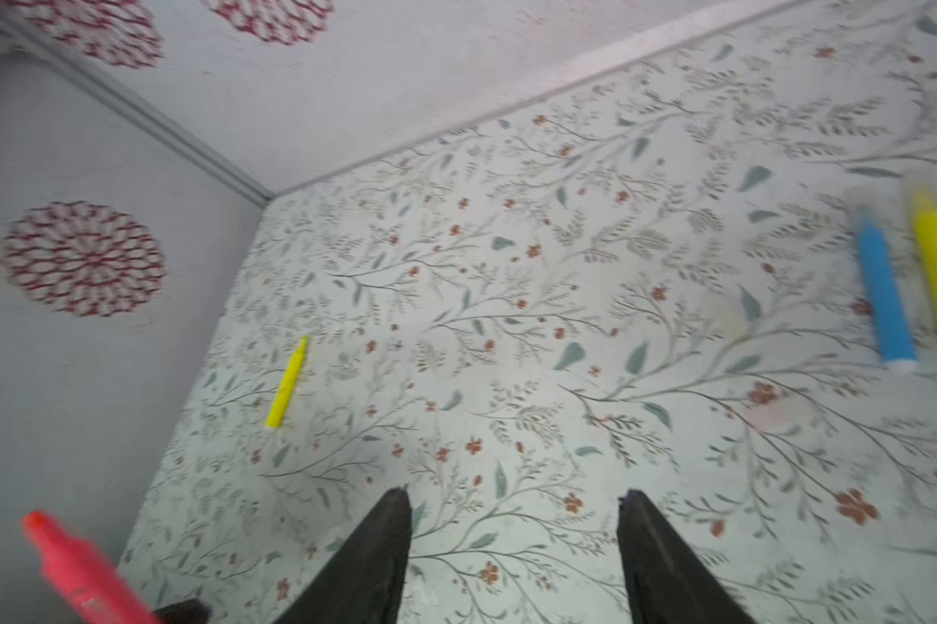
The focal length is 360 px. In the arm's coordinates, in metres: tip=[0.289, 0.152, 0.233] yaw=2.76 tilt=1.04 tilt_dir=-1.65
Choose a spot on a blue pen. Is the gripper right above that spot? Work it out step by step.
Blue pen: pixel (890, 321)
Spot straight below the gripper: (647, 513)
Offset right in the image ≈ 0.175 m
Offset up in the image ≈ 0.104 m
Image right, in the arm's axes = (cos(yaw), sin(yaw)) = (cos(2.76), sin(2.76)) = (-0.928, 0.372)
Image up, in the arm's axes = (-sin(yaw), cos(yaw)) = (-0.372, -0.928)
Move = offset right × image right + offset up × image up = 0.175 × (-0.928, 0.372) + 0.104 × (-0.372, -0.928) = (-0.201, -0.031) m
New position = tip + move = (0.289, 0.152) + (-0.201, -0.031) = (0.088, 0.121) m
Length of the move = √((-0.201)² + (-0.031)²) = 0.203 m
Lined up (within 0.02 m)? 0.203 ≥ 0.02, so no
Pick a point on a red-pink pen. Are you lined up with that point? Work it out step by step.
Red-pink pen: pixel (109, 606)
Spot straight below the gripper: (647, 513)
Offset right in the image ≈ -0.223 m
Offset up in the image ≈ -0.036 m
Image right, in the arm's axes = (cos(yaw), sin(yaw)) = (cos(2.76), sin(2.76)) = (-0.928, 0.372)
Image up, in the arm's axes = (-sin(yaw), cos(yaw)) = (-0.372, -0.928)
Move = offset right × image right + offset up × image up = -0.223 × (-0.928, 0.372) + (-0.036) × (-0.372, -0.928) = (0.220, -0.050) m
New position = tip + move = (0.289, 0.152) + (0.220, -0.050) = (0.509, 0.102) m
Length of the move = √(0.220² + (-0.050)²) = 0.226 m
Lined up (within 0.02 m)? 0.226 ≥ 0.02, so no
